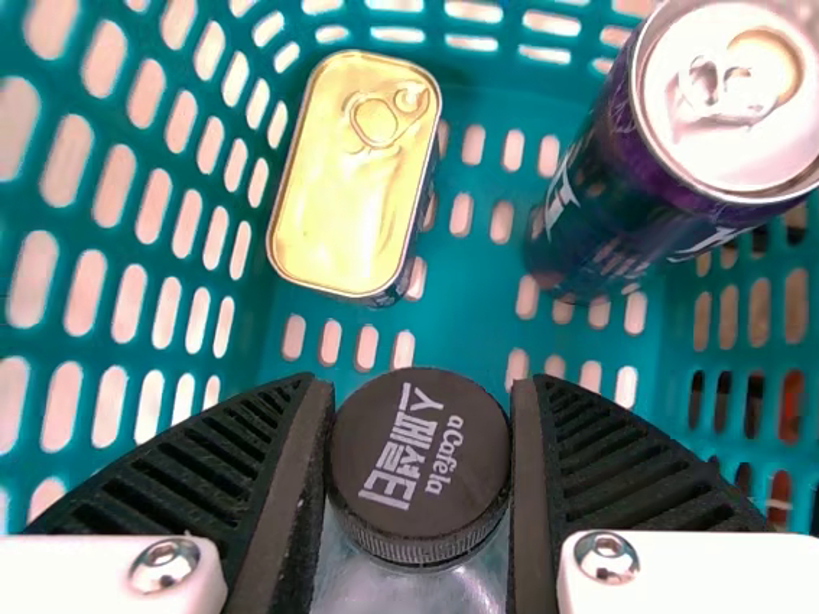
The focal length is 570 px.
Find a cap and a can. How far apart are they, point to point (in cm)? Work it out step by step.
Cap: pixel (419, 476), depth ≈ 10.8 cm
Can: pixel (351, 201), depth ≈ 23.0 cm
Difference across the image ≈ 9.0 cm
Depth difference = 23.0 − 10.8 = 12.2 cm
Distance = √(difference across the image² + depth difference²) = √(9.0² + 12.2²) = 15.2 cm
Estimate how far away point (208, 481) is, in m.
0.091
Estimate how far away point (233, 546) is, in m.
0.076
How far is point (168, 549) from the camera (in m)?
0.067
